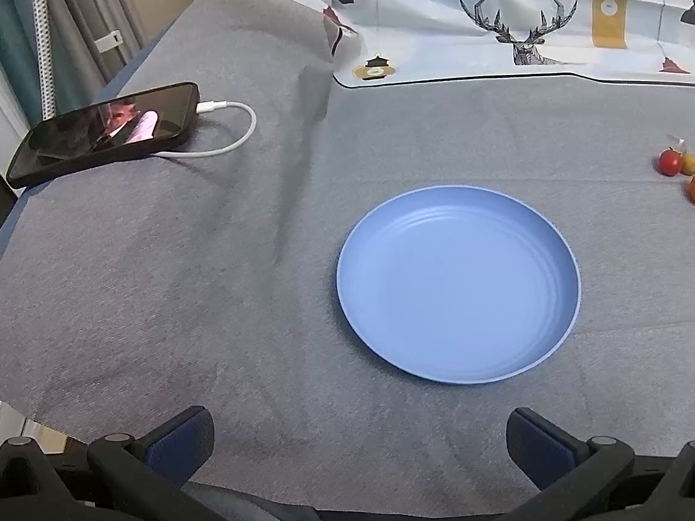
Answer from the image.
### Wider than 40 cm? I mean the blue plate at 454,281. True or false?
False.

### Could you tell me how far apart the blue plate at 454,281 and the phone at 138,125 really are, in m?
~0.279 m.

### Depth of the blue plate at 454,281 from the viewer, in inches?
~14.6 in.

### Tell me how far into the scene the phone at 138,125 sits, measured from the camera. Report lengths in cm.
~28.0 cm.

